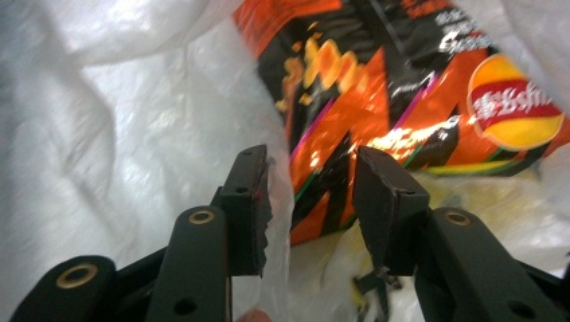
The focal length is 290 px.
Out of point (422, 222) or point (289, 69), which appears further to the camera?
point (289, 69)

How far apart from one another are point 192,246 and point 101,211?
0.148 m

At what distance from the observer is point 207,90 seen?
8.02 inches

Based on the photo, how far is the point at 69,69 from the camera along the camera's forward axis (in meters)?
0.225

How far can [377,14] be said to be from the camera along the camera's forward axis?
0.140m

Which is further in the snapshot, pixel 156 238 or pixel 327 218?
pixel 156 238

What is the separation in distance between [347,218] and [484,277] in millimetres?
71

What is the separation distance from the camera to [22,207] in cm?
17.7

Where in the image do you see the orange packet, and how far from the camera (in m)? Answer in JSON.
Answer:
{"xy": [377, 87], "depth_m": 0.124}

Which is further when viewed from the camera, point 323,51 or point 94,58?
point 94,58

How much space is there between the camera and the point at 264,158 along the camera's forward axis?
98mm

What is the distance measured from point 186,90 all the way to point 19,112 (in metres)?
0.122

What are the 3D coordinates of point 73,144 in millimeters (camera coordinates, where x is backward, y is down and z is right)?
(-195, -11, -142)

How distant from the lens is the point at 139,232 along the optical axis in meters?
0.169

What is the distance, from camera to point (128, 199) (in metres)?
0.179

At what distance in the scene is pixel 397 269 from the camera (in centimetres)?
7.5

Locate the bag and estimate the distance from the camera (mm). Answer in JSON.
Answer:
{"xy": [123, 101], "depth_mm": 210}

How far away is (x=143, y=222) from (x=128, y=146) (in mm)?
55

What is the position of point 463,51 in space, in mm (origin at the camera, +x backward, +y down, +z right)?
(-126, -48, 78)
